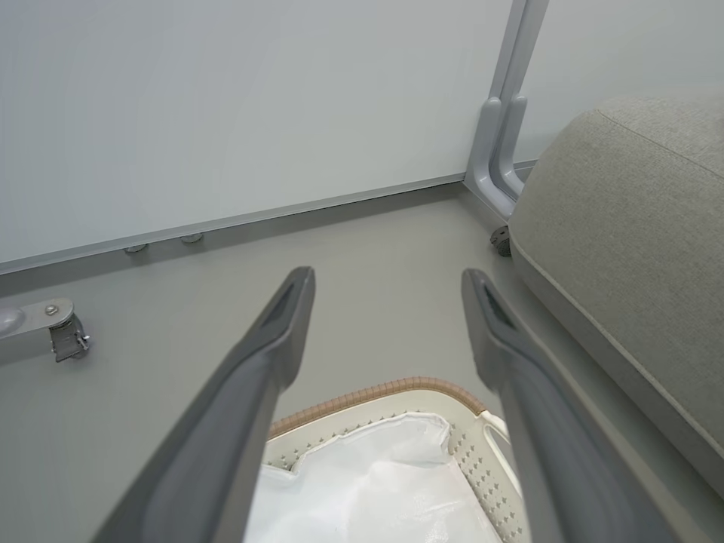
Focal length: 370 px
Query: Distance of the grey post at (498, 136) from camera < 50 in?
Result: yes
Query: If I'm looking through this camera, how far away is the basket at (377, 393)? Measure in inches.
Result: 13.6 in.
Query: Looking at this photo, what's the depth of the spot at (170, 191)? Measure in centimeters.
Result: About 55.5 cm.
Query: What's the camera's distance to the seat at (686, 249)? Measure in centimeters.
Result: Around 34.0 cm.
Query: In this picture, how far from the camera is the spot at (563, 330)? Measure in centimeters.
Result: The depth is 58.5 cm.
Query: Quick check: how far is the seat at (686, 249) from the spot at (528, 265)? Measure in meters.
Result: ~0.213 m
